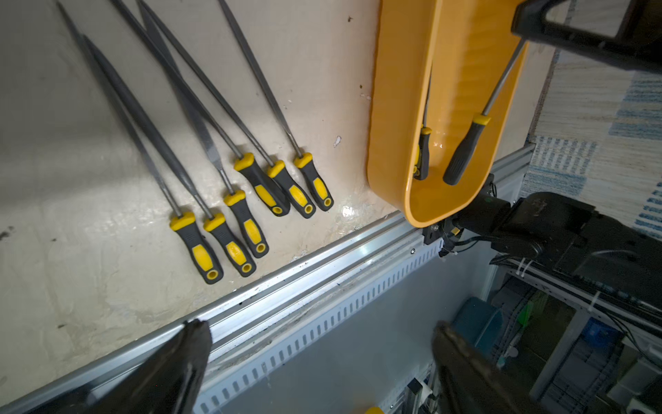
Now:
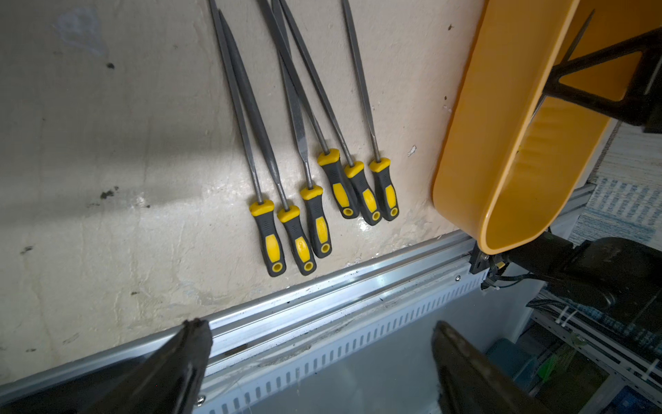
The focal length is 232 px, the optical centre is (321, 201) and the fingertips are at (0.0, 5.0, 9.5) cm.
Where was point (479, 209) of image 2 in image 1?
[400, 188]
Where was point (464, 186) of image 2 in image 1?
[387, 169]
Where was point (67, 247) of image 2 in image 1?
out of view
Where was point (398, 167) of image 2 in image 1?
[325, 159]
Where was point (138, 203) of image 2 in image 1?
[41, 238]
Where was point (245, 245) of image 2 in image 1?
[176, 258]
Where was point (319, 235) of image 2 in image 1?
[251, 236]
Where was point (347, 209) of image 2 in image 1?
[275, 208]
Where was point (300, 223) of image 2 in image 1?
[229, 229]
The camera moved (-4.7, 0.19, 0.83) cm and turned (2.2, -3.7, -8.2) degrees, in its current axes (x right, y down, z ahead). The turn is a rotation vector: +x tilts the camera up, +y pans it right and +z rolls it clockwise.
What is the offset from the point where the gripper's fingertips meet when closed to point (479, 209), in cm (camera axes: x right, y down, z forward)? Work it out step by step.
Same point in image 1: (400, 188)
Lens distortion: small
With the camera's turn undone = (400, 188) rotated by (-2.2, 3.7, 8.2) degrees = (417, 209)
Parallax in x = 417 - 479 = -62 px
Pixels from centre = 417 - 321 = 96 px
Depth = (focal length * move right - pixels from centre * move ahead) / parallax = (232 * (-4.7) - 96 * 0.83) / (-62) = (-1090.4 - 79.68) / (-62) = -1170.08 / (-62) = 18.9 cm
Right of the camera = (x - centre x) * depth / focal length = (479 - 321) * 18.9 / 232 = 12.9 cm
Down from the camera = (y - centre y) * depth / focal length = (209 - 201) * 18.9 / 232 = 0.7 cm
From the fingertips = (right, down, depth) - fingertips = (12.9, 0.7, 18.9) - (0.0, 5.0, 9.5) = (12.9, -4.3, 9.4) cm
Is that point where the fingertips would close? no
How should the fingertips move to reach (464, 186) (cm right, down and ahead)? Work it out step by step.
Same point in image 1: (387, 169)
Lens distortion: small
With the camera's turn undone = (387, 169) rotated by (-2.2, 3.7, 8.2) degrees = (407, 188)
Parallax in x = 407 - 464 = -57 px
Pixels from centre = 407 - 321 = 86 px
Depth = (focal length * move right - pixels from centre * move ahead) / parallax = (232 * (-4.7) - 86 * 0.83) / (-57) = (-1090.4 - 71.38) / (-57) = -1161.78 / (-57) = 20.4 cm
Right of the camera = (x - centre x) * depth / focal length = (464 - 321) * 20.4 / 232 = 12.6 cm
Down from the camera = (y - centre y) * depth / focal length = (186 - 201) * 20.4 / 232 = -1.3 cm
From the fingertips = (right, down, depth) - fingertips = (12.6, -1.3, 20.4) - (0.0, 5.0, 9.5) = (12.6, -6.3, 10.9) cm
Is that point where the fingertips would close? no
